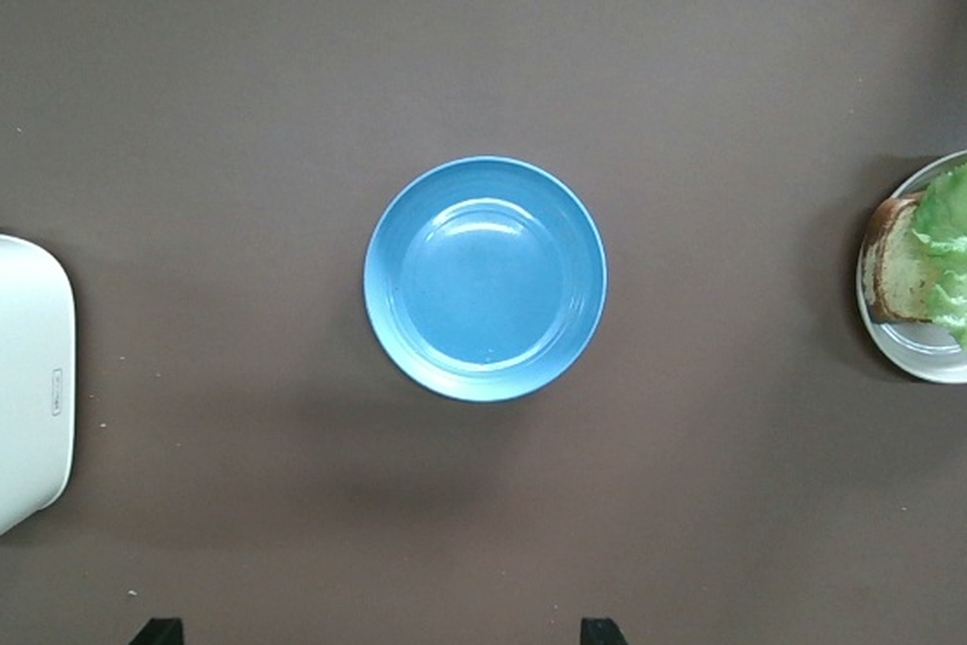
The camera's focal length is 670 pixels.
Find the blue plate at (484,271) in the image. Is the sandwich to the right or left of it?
right

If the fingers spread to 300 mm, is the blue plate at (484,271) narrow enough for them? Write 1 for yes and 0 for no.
1

